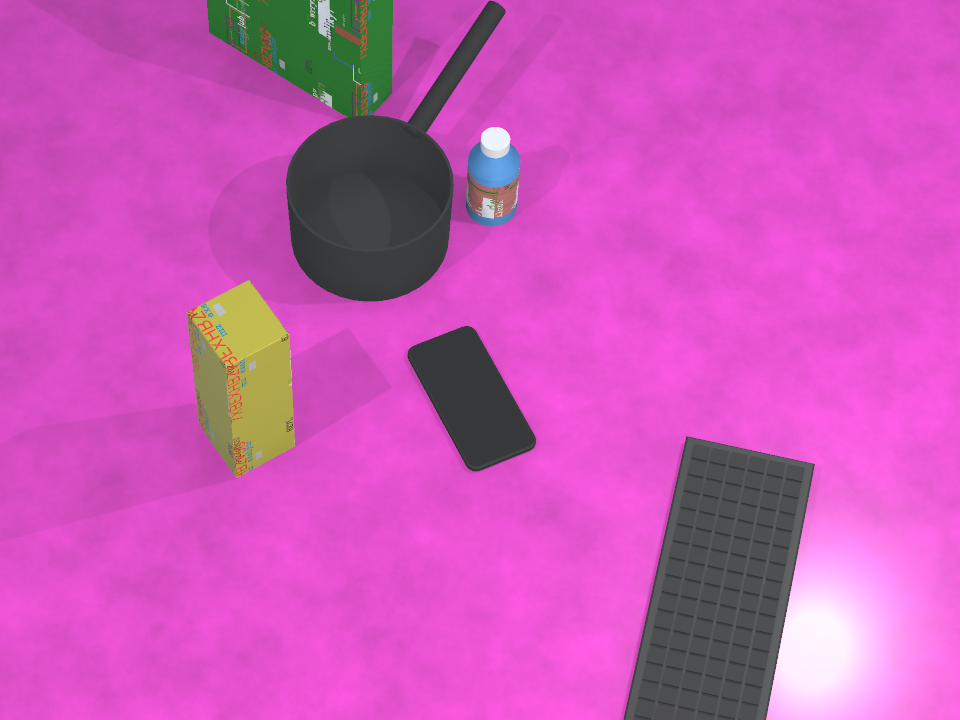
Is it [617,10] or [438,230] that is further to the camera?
[617,10]

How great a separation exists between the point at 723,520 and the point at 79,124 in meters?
0.818

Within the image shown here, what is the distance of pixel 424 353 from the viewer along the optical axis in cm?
269.8

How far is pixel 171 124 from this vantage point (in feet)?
9.347

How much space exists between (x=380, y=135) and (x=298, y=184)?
0.100 m

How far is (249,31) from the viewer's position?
112.55 inches

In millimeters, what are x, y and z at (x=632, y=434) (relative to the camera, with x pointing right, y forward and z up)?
(152, 2666, -74)

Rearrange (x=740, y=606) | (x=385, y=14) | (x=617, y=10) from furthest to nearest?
(x=617, y=10)
(x=385, y=14)
(x=740, y=606)

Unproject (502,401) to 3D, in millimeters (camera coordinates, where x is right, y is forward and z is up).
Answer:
(23, 2671, -42)

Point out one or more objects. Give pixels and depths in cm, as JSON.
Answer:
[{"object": "pot", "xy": [379, 192], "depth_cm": 280.6}, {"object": "bottle", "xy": [493, 179], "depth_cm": 272.3}]

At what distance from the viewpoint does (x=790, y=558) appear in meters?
2.582

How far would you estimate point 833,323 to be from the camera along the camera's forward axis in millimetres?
2743

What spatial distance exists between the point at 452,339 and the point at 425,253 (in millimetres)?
91

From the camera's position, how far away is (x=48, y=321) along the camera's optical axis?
2713mm

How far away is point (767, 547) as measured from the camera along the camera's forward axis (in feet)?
8.478

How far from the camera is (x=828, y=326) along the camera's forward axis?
2.741 m

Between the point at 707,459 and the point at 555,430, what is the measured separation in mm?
155

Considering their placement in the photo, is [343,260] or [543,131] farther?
[543,131]
